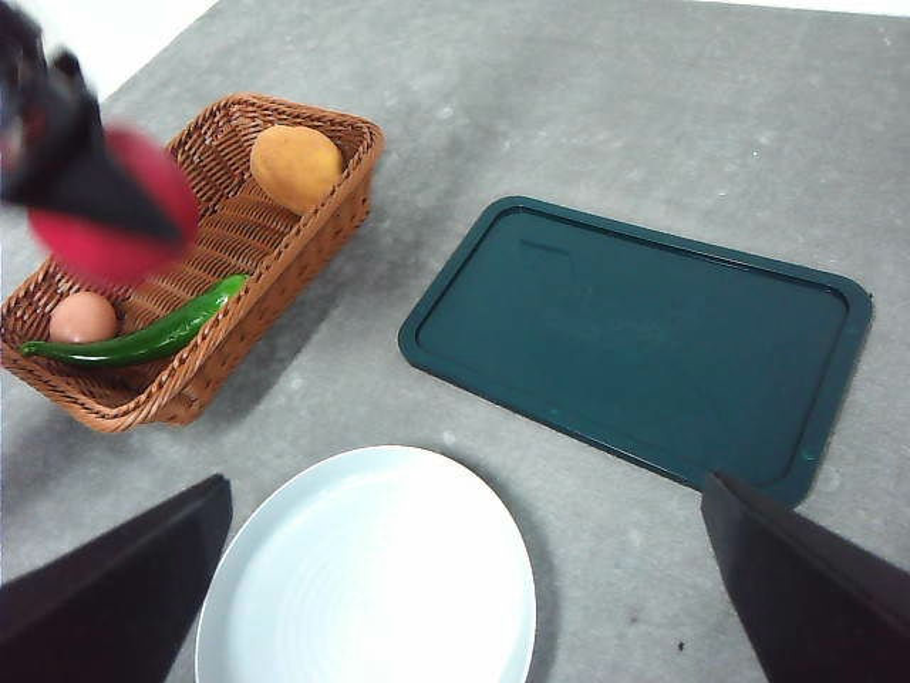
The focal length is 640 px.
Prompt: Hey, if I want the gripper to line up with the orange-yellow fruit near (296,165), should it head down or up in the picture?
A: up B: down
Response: A

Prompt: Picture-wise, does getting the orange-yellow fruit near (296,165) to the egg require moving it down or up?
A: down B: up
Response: A

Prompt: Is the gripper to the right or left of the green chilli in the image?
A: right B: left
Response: A

